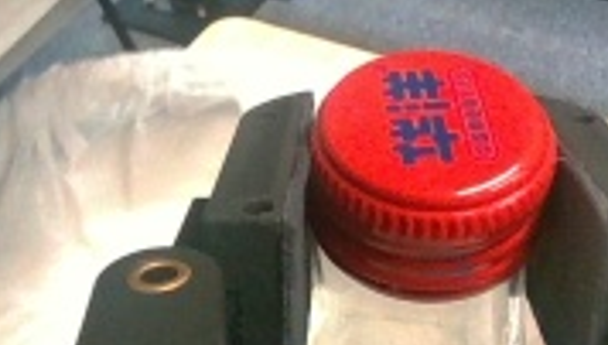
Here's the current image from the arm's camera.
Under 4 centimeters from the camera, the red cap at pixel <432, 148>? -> No
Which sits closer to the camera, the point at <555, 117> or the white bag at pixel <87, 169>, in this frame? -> point at <555, 117>
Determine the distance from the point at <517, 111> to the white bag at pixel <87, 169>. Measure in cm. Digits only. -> 16.8
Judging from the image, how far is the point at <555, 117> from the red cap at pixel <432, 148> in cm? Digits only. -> 2.3
